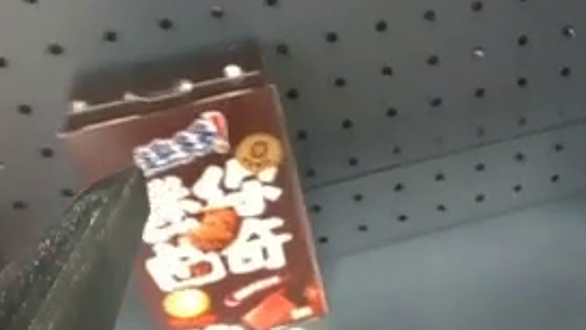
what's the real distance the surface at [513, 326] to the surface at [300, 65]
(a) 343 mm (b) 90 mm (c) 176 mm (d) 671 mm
(c) 176 mm
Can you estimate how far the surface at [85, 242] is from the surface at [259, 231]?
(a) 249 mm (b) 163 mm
(a) 249 mm
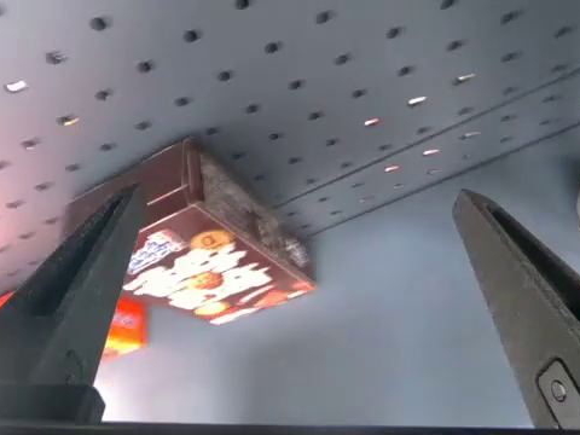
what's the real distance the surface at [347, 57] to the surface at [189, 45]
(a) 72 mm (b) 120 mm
(a) 72 mm
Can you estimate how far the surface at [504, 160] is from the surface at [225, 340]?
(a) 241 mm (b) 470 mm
(a) 241 mm
